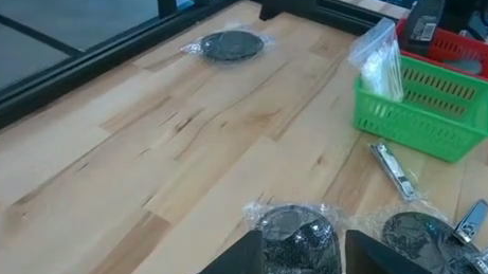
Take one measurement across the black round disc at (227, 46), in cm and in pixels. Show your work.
Real span ≈ 9.3 cm
Opposite edges: (200, 46), (263, 46)
Span in pixels = 263 − 200 = 63 px
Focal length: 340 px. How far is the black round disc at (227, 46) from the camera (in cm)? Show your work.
Depth = focal length × real span / span in pixels = 340 × 9.3 / 63 = 50.2 cm
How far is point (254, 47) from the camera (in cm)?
51.4
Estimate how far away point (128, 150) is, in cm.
35.2
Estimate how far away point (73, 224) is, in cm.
28.8
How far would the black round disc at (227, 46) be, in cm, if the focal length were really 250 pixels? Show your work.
Depth = focal length × real span / span in pixels = 250 × 9.3 / 63 = 36.9 cm
